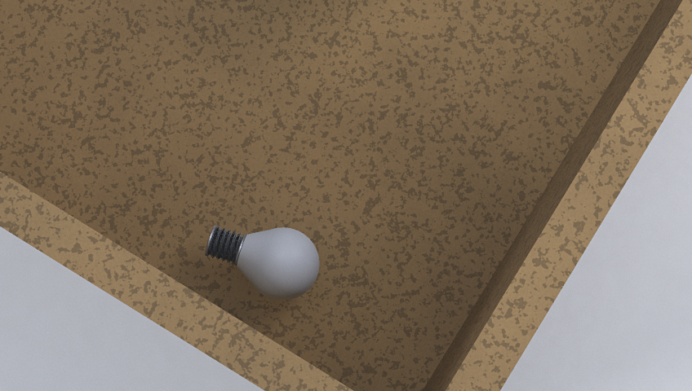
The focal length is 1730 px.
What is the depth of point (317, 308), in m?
0.617
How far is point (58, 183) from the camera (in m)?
0.621
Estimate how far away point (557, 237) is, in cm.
50.3
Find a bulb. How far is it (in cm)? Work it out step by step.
Position in the image: (269, 259)
Opposite edges: (261, 292), (263, 231)
Span in pixels = sqrt((263 - 261)^2 + (292 - 231)^2) = 61 px
Physical span ≈ 2.1 cm
Distance = focal length * physical span / span in pixels = 1730 * 2.1 / 61 = 59.6 cm
